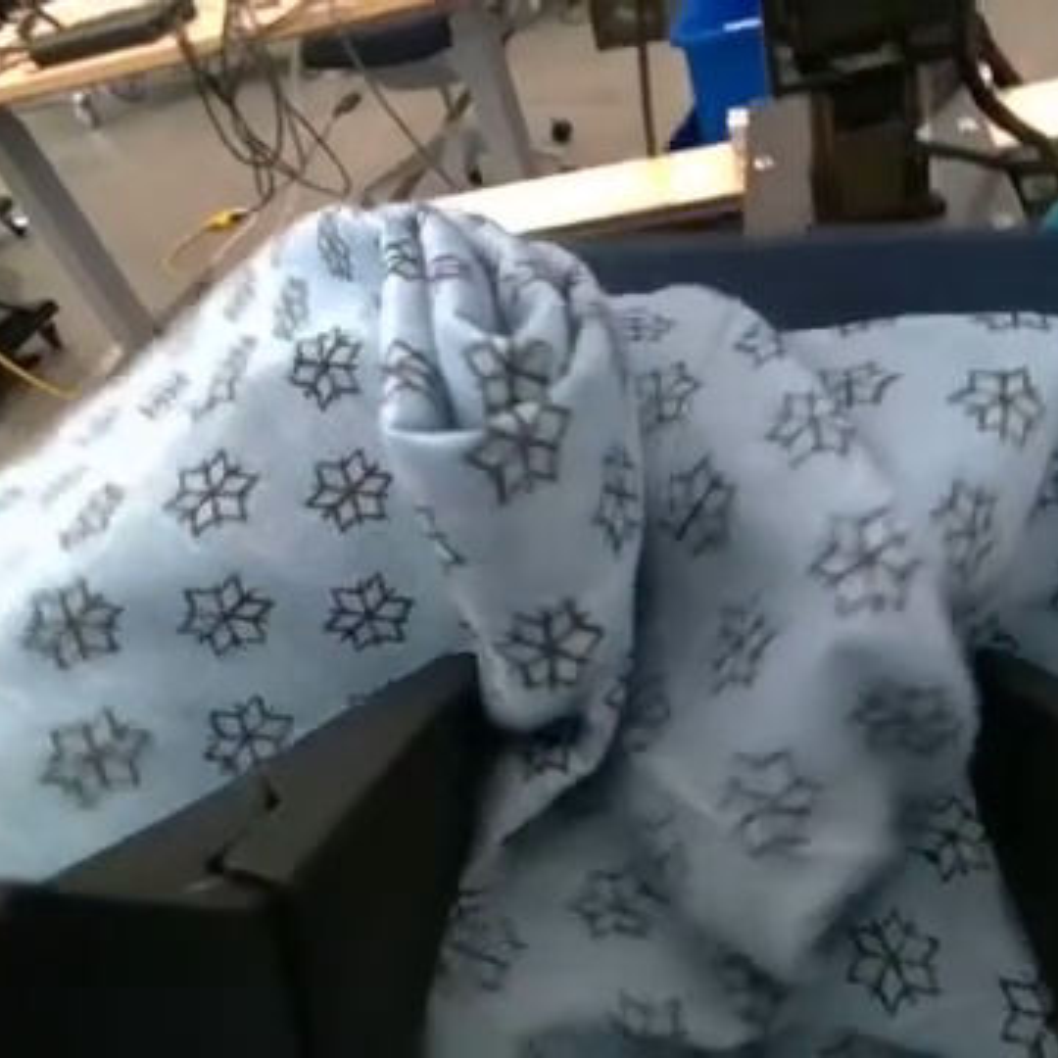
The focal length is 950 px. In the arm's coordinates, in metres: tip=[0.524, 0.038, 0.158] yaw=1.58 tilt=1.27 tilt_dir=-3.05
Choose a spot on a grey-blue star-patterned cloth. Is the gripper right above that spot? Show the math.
Grey-blue star-patterned cloth: pixel (653, 559)
Where the gripper would land: (718, 703)
Offset right in the picture ≈ -0.002 m
Offset up in the picture ≈ 0.002 m
Picture right, in the arm's axes = (cos(yaw), sin(yaw)) = (cos(1.58), sin(1.58)) = (-0.009, 1.000)
Picture up, in the arm's axes = (-sin(yaw), cos(yaw)) = (-1.000, -0.009)
Move = offset right × picture right + offset up × picture up = -0.002 × (-0.009, 1.000) + 0.002 × (-1.000, -0.009) = (-0.002, -0.002) m
New position = tip + move = (0.524, 0.038) + (-0.002, -0.002) = (0.522, 0.036) m
Length of the move = √((-0.002)² + (-0.002)²) = 0.003 m
Lined up (within 0.02 m)? 0.003 < 0.02, so yes
